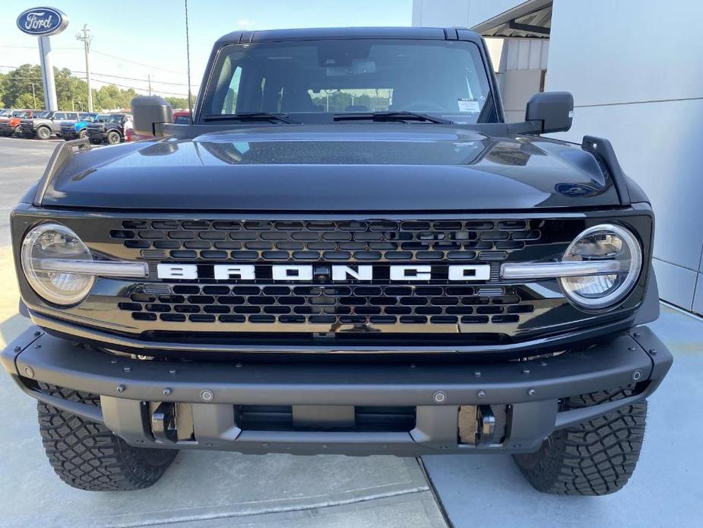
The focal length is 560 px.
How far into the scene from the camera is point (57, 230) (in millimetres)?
1668

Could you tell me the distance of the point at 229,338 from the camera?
1696 mm

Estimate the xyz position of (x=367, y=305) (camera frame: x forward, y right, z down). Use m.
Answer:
(1.64, 0.05, 0.12)

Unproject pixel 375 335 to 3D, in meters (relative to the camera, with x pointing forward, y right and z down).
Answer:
(1.67, 0.07, 0.21)

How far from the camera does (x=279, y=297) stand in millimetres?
1634

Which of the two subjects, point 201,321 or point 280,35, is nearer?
point 201,321

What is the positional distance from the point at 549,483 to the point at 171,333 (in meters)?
1.60

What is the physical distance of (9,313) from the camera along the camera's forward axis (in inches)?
180

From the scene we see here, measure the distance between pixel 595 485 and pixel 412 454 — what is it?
0.92 meters

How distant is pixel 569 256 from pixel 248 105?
6.62 ft

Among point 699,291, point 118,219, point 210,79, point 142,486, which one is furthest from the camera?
point 699,291

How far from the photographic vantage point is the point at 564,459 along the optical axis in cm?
211

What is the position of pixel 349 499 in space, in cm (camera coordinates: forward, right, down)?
(233, -1, 98)

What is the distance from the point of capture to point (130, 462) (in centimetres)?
222

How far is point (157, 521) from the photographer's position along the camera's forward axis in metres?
2.21

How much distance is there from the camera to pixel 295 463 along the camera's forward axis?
102 inches

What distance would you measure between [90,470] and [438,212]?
169 centimetres

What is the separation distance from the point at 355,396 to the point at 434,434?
28 cm

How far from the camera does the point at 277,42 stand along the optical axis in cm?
318

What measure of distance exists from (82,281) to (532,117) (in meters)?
2.32

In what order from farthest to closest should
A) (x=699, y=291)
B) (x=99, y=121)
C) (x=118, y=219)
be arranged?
(x=99, y=121) → (x=699, y=291) → (x=118, y=219)

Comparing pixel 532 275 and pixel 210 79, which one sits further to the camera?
pixel 210 79

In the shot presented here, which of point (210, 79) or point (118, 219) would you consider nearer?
point (118, 219)
